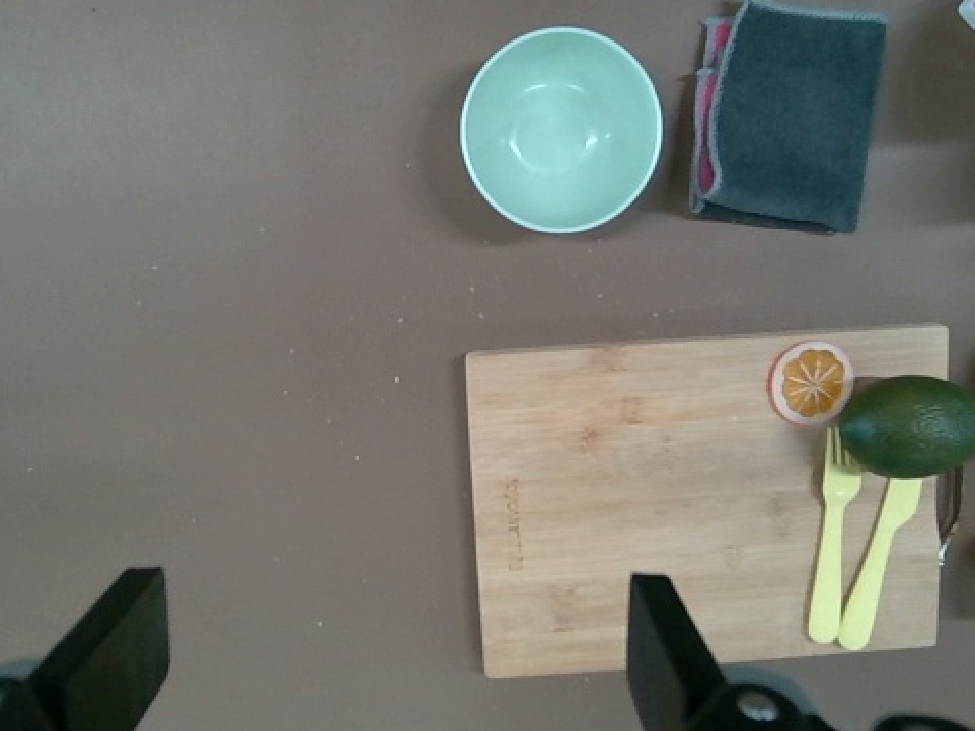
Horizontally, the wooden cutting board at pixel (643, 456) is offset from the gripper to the right.
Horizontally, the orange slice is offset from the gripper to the right.
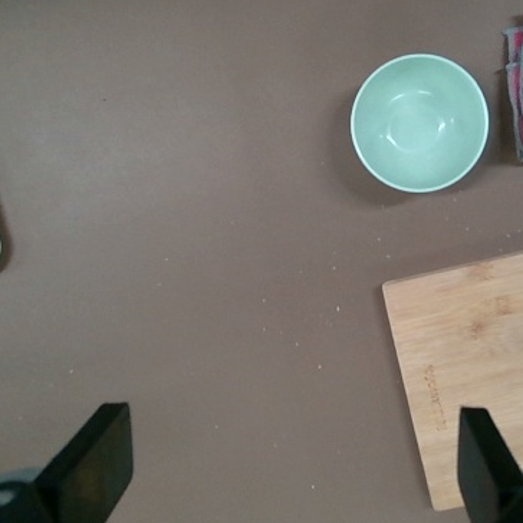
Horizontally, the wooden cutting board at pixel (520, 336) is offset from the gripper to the right.
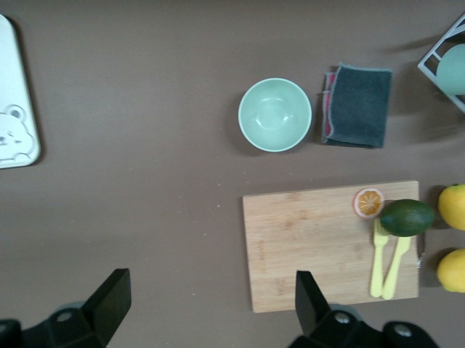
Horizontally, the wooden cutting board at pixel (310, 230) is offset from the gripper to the right.
